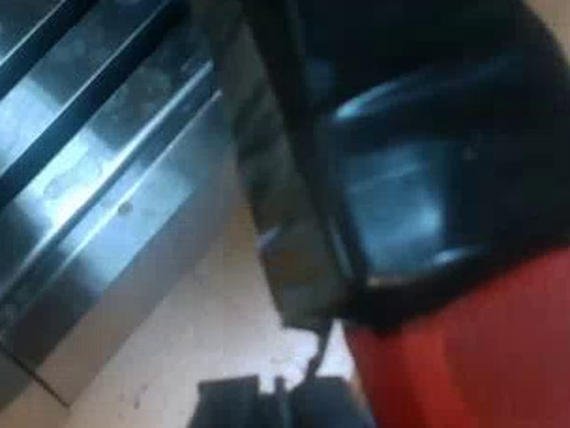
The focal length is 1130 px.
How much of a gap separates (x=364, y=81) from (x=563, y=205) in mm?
19

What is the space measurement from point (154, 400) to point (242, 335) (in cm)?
2.8

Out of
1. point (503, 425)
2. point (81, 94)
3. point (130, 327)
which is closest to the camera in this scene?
point (503, 425)

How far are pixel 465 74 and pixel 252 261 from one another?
0.655 ft

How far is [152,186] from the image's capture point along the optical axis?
0.769 feet

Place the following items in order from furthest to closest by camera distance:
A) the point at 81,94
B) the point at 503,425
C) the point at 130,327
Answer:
the point at 130,327, the point at 81,94, the point at 503,425

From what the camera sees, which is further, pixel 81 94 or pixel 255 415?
pixel 81 94

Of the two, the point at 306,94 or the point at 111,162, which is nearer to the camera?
the point at 306,94

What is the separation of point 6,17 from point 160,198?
0.049 metres

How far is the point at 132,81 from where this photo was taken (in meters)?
0.235

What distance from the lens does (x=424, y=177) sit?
3.69 inches

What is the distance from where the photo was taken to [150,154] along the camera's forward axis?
0.768ft

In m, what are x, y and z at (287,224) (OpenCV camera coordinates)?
(0.000, 0.001, 0.100)

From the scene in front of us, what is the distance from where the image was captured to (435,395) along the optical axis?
0.092 m

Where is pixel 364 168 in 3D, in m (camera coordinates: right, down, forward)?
(0.007, -0.004, 0.094)

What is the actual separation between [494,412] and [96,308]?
0.496 feet

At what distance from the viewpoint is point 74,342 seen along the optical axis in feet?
0.771

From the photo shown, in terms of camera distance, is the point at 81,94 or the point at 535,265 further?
the point at 81,94

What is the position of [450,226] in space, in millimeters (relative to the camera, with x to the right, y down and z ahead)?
(13, 1, 93)

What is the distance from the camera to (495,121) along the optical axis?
9.6 cm

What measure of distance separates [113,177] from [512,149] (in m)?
0.146

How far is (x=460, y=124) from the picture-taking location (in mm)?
95

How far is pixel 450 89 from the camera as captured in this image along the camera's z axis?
96 mm
